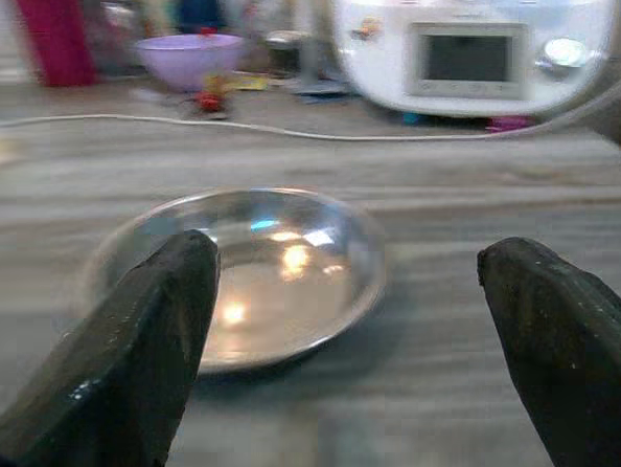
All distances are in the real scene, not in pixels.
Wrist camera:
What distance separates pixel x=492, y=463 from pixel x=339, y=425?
~50 mm

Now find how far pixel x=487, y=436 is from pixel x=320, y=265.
roughly 111 mm

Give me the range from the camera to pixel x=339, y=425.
It's about 148 mm away.

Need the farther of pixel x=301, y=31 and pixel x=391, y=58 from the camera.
It's pixel x=301, y=31.

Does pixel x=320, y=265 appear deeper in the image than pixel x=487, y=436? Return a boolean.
True

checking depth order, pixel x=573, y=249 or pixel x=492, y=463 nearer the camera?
Pixel x=492, y=463 is in front.

